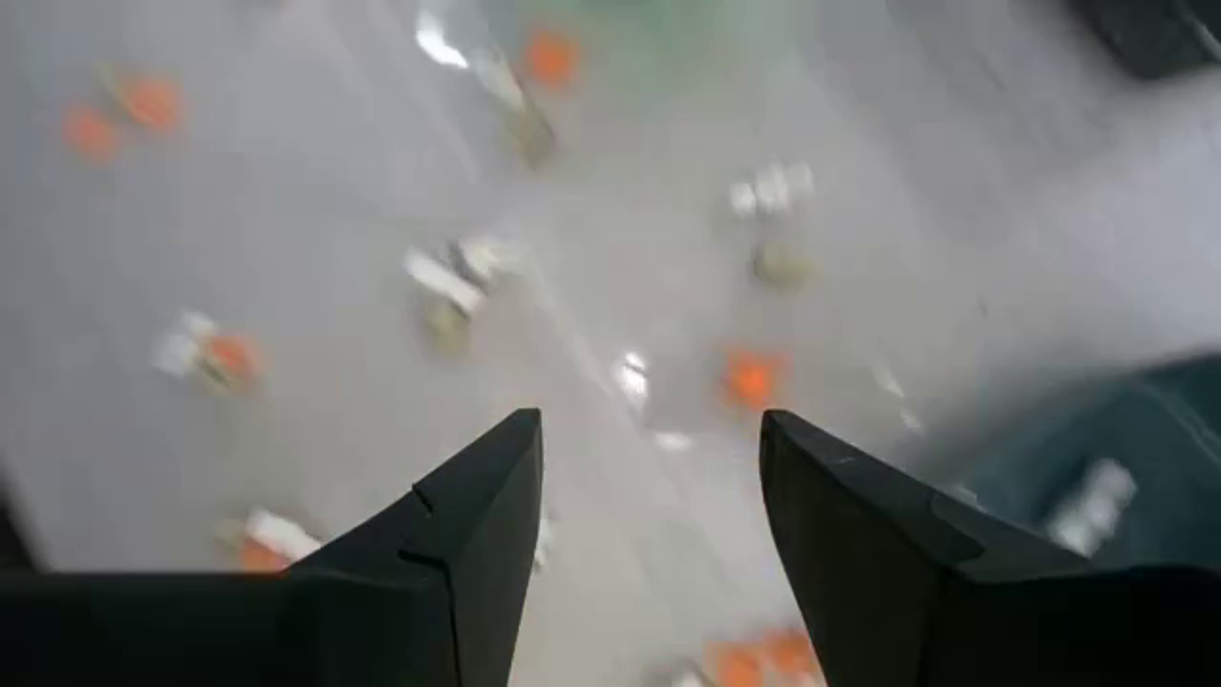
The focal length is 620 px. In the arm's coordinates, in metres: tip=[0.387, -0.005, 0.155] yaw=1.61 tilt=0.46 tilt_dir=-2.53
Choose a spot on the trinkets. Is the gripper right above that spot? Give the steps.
Trinkets: pixel (752, 378)
Where the gripper would land: (730, 394)
Error right in the image ≈ 0.009 m
Error up in the image ≈ 0.006 m
Image right, in the arm's axes = (cos(yaw), sin(yaw)) = (cos(1.61), sin(1.61)) = (-0.039, 0.999)
Image up, in the arm's axes = (-sin(yaw), cos(yaw)) = (-0.999, -0.039)
Move = error right · image right + error up · image up = 0.009 · (-0.039, 0.999) + 0.006 · (-0.999, -0.039) = (-0.006, 0.009) m
Goal = tip + move = (0.387, -0.005) + (-0.006, 0.009) = (0.381, 0.004) m
Length of the move = √((-0.006)² + 0.009²) = 0.011 m
Lined up (within 0.02 m)? 0.011 < 0.02, so yes
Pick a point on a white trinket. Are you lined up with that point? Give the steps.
White trinket: pixel (1092, 500)
Where the gripper would land: (730, 394)
Error right in the image ≈ 0.131 m
Error up in the image ≈ -0.037 m
Image right, in the arm's axes = (cos(yaw), sin(yaw)) = (cos(1.61), sin(1.61)) = (-0.039, 0.999)
Image up, in the arm's axes = (-sin(yaw), cos(yaw)) = (-0.999, -0.039)
Move = error right · image right + error up · image up = 0.131 · (-0.039, 0.999) + (-0.037) · (-0.999, -0.039) = (0.032, 0.132) m
Goal = tip + move = (0.387, -0.005) + (0.032, 0.132) = (0.419, 0.127) m
Length of the move = √(0.032² + 0.132²) = 0.136 m
Lined up (within 0.02 m)? 0.136 ≥ 0.02, so no
